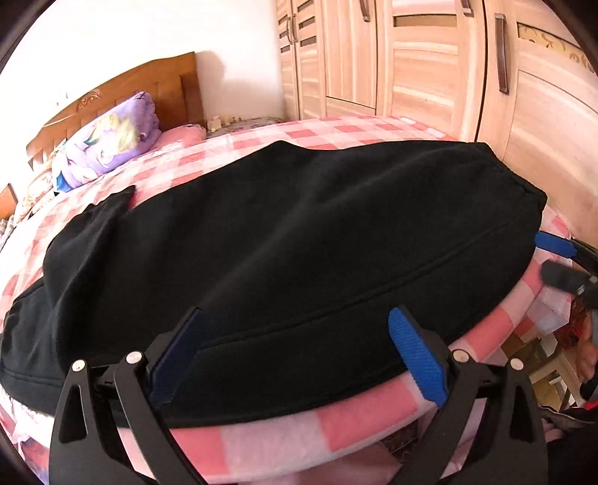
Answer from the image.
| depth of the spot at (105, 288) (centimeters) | 15 |
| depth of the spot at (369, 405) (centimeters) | 10 |
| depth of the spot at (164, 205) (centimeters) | 22 |
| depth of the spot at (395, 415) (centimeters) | 9 |
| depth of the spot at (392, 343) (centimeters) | 12 |
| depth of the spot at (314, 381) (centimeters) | 11 |
